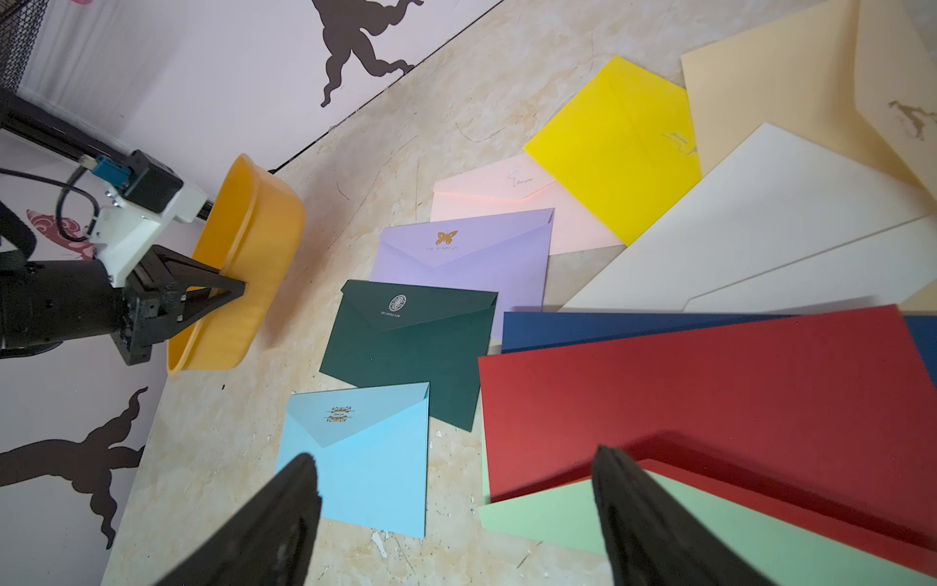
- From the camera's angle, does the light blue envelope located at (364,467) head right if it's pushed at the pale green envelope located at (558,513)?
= yes
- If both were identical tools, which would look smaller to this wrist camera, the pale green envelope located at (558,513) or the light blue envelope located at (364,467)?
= the light blue envelope
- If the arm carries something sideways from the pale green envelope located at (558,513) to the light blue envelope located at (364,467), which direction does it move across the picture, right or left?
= left
